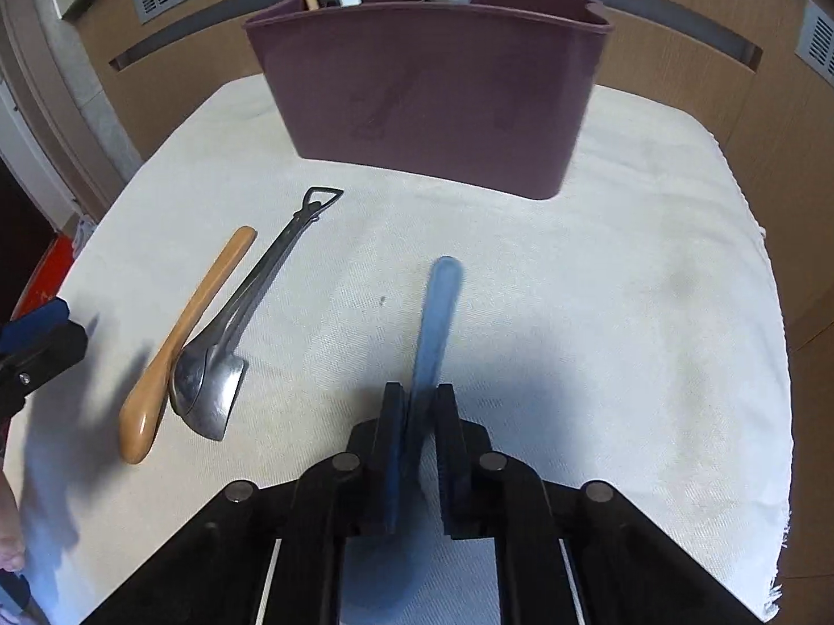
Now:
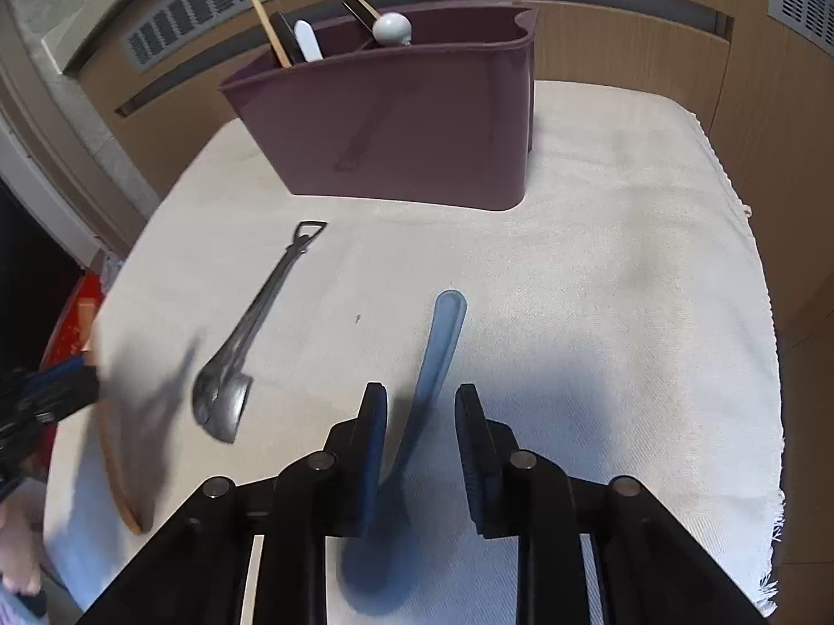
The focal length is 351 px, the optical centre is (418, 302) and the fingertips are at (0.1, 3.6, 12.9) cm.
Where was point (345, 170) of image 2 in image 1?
[366, 136]
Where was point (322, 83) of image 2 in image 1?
[366, 31]
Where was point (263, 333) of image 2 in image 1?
[262, 309]
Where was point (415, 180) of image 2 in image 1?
[446, 156]
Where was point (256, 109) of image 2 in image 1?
[282, 55]
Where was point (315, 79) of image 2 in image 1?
[359, 26]
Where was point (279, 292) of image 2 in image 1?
[284, 263]
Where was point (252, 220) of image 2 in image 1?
[250, 184]
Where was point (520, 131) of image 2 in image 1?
[576, 119]
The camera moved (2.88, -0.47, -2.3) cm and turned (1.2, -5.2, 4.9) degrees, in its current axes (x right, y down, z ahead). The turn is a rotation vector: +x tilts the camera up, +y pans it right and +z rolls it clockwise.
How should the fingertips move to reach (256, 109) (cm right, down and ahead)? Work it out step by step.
Same point in image 1: (282, 55)
Lens distortion: noticeable, but triangulation still works here
Corrected for the turn = (282, 55) rotated by (-1.2, 5.2, -4.9) degrees = (300, 84)
Shift in x = 300 − 256 = 44 px
Pixels from centre = 300 − 418 = -118 px
Depth = (focal length × move right − pixels from centre × move ahead) / shift = (351 × 2.88 − (-118) × (-2.3)) / 44 = (1010.88 − 271.4) / 44 = 739.48 / 44 = 16.8 cm
Right of the camera ≈ -9.6 cm
Down from the camera ≈ -11.4 cm
From the fingertips = (right, down, depth) − fingertips = (-9.6, -11.4, 16.8) − (0.1, 3.6, 12.9) = (-9.7, -15.0, 3.9) cm
Is that point where the fingertips would close? no
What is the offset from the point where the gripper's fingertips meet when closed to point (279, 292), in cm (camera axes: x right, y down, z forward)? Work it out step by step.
Same point in image 1: (284, 263)
Lens distortion: small
Corrected for the turn = (284, 263) rotated by (-1.2, 5.2, -4.9) degrees = (317, 281)
Shift in x = 317 − 279 = 38 px
Pixels from centre = 317 − 418 = -101 px
Depth = (focal length × move right − pixels from centre × move ahead) / shift = (351 × 2.88 − (-101) × (-2.3)) / 38 = (1010.88 − 232.3) / 38 = 778.58 / 38 = 20.5 cm
Right of the camera ≈ -8.6 cm
Down from the camera ≈ -0.6 cm
From the fingertips = (right, down, depth) − fingertips = (-8.6, -0.6, 20.5) − (0.1, 3.6, 12.9) = (-8.7, -4.2, 7.6) cm
Is that point where the fingertips would close? no
